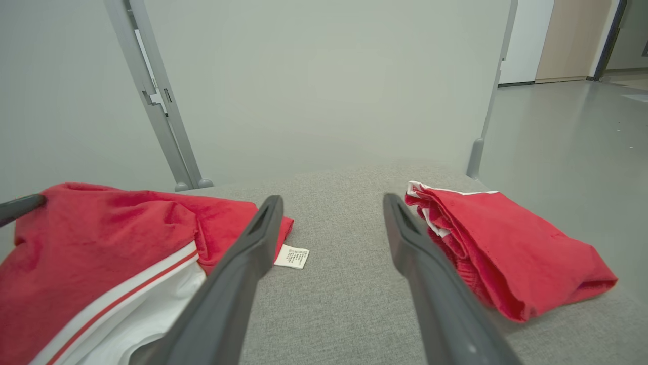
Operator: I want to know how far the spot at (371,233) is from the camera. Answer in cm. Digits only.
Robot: 29.5
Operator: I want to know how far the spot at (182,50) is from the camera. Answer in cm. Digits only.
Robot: 58.6
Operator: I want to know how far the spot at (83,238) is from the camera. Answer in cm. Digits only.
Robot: 18.2
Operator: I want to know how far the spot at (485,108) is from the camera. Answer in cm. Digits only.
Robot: 83.3
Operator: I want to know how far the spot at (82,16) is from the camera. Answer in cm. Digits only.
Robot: 51.6
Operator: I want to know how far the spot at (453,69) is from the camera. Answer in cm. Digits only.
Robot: 74.5
